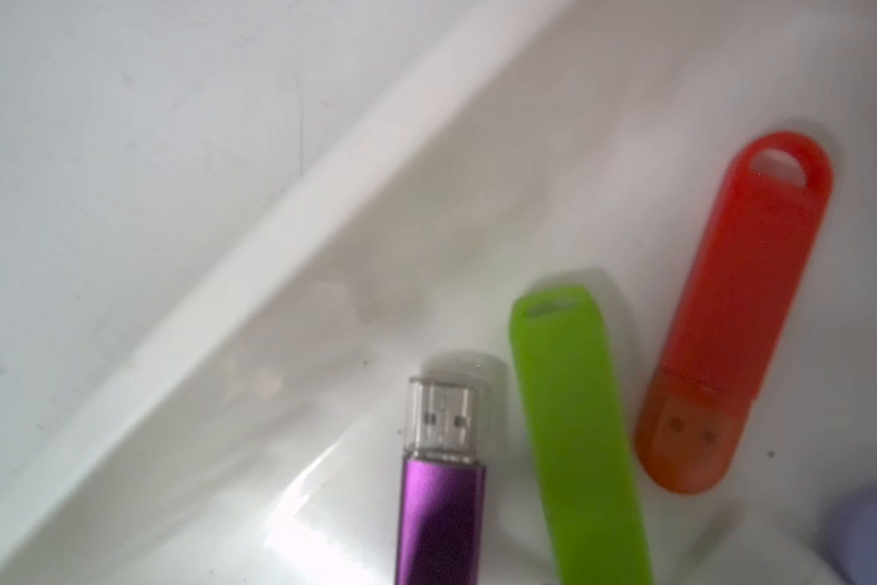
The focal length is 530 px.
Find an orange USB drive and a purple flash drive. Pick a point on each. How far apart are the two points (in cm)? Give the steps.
Orange USB drive: pixel (773, 198), depth ≈ 9.3 cm
Purple flash drive: pixel (434, 550), depth ≈ 10.7 cm
Gap in the image plane ≈ 8.7 cm
Depth gap = 10.7 − 9.3 = 1.4 cm
Total distance = √(gap in the image plane² + depth gap²) = √(8.7² + 1.4²) = 8.8 cm
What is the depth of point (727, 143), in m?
0.101
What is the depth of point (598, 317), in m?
0.098
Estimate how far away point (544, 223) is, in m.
0.106
